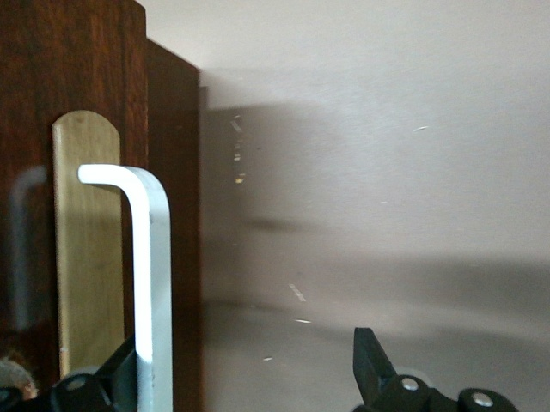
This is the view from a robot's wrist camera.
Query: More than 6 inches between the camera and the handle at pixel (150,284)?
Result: no
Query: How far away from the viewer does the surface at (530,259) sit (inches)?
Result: approximately 8.2 inches
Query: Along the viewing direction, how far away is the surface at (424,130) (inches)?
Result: approximately 8.8 inches
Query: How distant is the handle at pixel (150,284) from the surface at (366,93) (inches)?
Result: approximately 7.6 inches
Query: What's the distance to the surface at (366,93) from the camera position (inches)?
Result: approximately 9.2 inches
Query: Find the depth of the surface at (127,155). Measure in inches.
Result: approximately 6.6 inches
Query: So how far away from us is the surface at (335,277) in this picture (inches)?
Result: approximately 9.9 inches
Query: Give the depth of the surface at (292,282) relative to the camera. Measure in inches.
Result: approximately 10.4 inches
